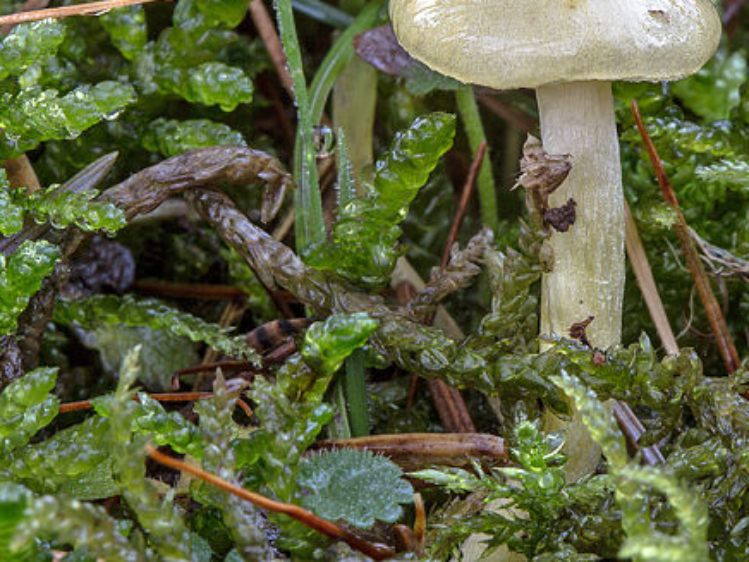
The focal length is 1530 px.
the mushroom stem at (588,232) vs the plant stem at (474,143) nearer	the mushroom stem
the mushroom stem at (588,232) width	0.6 cm
